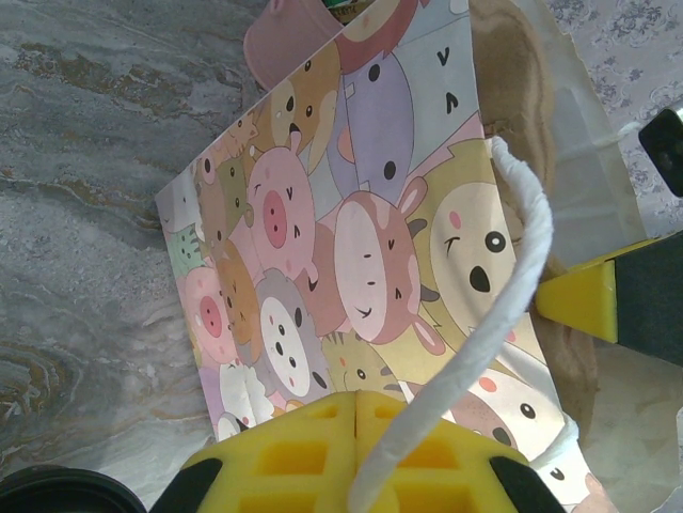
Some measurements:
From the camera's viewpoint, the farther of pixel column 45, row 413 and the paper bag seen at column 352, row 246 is pixel column 45, row 413.
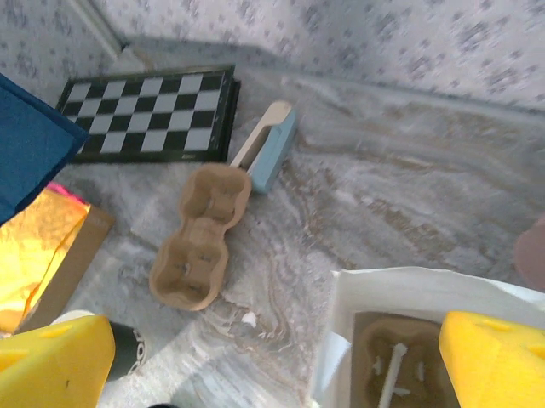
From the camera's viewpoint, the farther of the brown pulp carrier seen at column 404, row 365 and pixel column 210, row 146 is pixel column 210, row 146.
